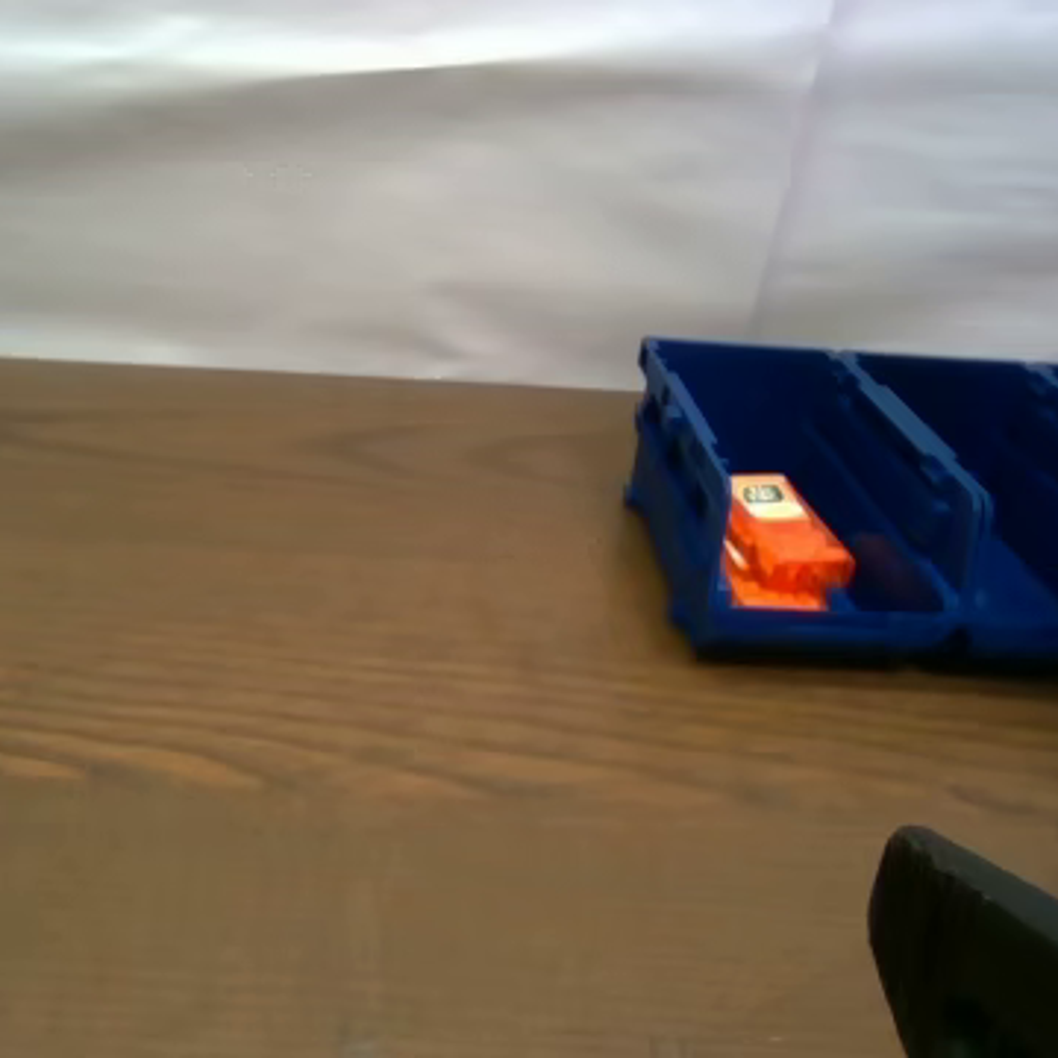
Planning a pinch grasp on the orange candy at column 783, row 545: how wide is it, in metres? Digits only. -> 0.046
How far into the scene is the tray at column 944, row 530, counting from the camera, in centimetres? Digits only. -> 36.5
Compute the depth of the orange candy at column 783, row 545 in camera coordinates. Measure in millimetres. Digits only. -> 387
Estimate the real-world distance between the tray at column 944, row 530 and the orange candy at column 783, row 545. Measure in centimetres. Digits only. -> 5.9
